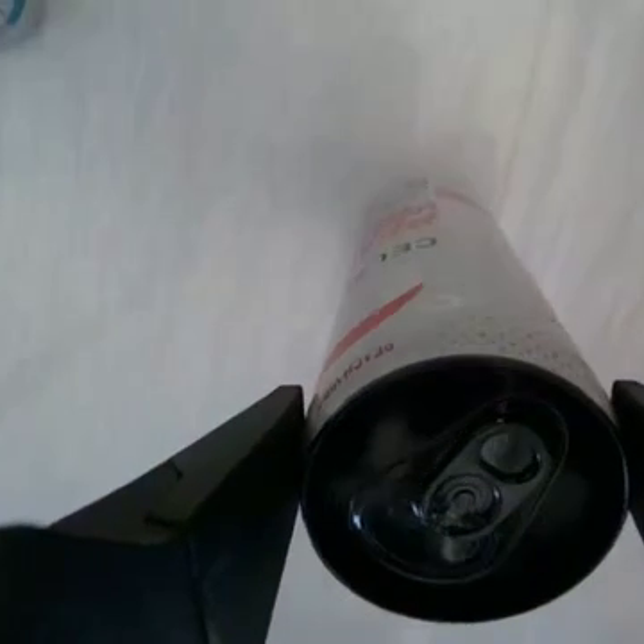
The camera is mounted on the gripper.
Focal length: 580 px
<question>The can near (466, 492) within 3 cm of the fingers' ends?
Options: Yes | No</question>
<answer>Yes</answer>
